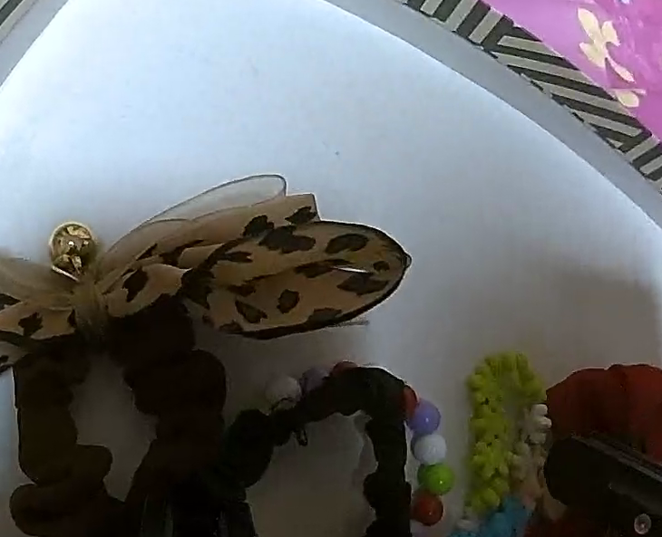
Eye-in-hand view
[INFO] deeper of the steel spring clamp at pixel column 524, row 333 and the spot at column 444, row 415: Not in frame
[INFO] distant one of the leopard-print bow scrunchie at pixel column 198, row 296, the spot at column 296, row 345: The spot at column 296, row 345
